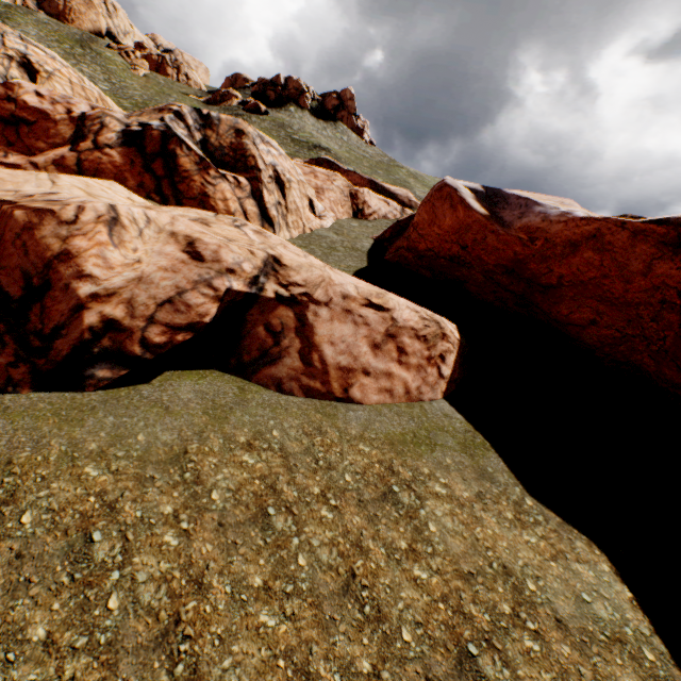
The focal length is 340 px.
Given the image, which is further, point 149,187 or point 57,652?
point 149,187

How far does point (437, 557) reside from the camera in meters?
7.07

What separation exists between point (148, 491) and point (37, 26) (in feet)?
256

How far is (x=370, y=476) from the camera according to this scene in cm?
837

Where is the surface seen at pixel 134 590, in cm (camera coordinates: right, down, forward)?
(-327, 396, 540)

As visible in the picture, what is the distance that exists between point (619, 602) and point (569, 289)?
40.7 ft

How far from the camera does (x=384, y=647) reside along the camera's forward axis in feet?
18.5

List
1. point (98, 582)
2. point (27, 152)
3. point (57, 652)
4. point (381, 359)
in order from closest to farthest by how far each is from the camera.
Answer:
1. point (57, 652)
2. point (98, 582)
3. point (381, 359)
4. point (27, 152)

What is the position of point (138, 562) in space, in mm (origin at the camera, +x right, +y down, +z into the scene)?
(-3380, 3718, 5707)

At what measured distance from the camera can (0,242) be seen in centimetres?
821

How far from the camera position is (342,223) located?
2778cm

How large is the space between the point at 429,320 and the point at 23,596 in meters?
11.7

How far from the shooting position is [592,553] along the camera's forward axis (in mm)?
7875

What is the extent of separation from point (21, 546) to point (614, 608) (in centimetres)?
1103

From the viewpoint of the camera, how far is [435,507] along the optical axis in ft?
26.3

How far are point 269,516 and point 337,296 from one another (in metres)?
6.91

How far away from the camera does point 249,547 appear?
6359 millimetres

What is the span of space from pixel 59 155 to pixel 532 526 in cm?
2317

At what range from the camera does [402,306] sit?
483 inches

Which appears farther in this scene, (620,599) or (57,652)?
(620,599)

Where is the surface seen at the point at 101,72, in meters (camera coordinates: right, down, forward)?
(-34.27, -38.39, 48.84)

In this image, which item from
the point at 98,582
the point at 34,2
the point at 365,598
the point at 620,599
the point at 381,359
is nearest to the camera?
the point at 98,582

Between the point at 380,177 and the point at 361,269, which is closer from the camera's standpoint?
the point at 361,269
